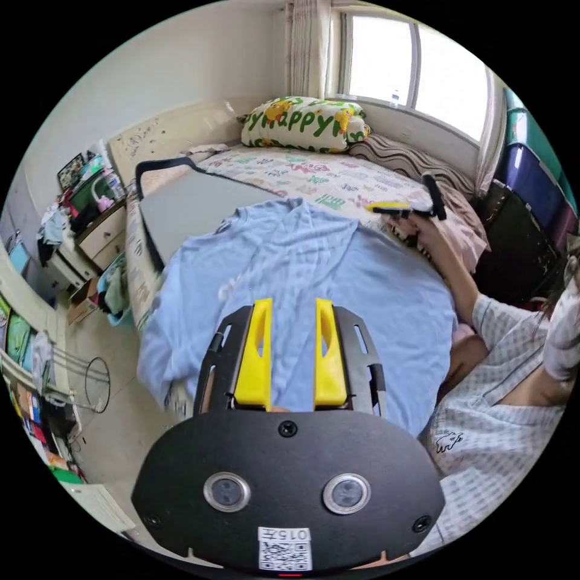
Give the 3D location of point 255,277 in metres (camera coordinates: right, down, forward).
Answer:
(-0.086, -0.044, 0.396)

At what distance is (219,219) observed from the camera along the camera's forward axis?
55.3cm

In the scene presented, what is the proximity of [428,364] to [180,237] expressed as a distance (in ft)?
2.682

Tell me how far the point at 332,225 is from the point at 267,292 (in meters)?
0.310

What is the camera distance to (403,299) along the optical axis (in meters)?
0.361

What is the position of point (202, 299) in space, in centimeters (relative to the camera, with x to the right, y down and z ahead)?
(-21.0, 0.9, 36.7)

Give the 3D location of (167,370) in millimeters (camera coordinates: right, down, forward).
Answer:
(-241, 144, 256)

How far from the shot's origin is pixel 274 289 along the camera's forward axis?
37.6 centimetres

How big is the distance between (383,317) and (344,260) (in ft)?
0.576

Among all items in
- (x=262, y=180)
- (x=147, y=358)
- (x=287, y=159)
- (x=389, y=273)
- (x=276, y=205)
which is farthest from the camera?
(x=287, y=159)

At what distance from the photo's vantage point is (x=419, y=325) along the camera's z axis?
1.064 ft

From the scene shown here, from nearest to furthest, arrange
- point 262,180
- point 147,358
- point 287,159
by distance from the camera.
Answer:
point 147,358
point 262,180
point 287,159

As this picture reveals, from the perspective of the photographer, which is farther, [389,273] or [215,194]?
[215,194]

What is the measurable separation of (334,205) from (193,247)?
53.5 centimetres

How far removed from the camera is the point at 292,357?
298 millimetres

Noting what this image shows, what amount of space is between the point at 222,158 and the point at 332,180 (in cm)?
112.9

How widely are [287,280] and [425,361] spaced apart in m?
0.361

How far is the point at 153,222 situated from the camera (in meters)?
0.608

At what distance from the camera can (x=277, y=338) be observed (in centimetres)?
31.7

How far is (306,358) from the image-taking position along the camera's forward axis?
297 mm

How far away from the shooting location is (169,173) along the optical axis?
961 mm

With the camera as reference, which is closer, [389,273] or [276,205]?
[389,273]

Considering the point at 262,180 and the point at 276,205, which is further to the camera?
the point at 262,180
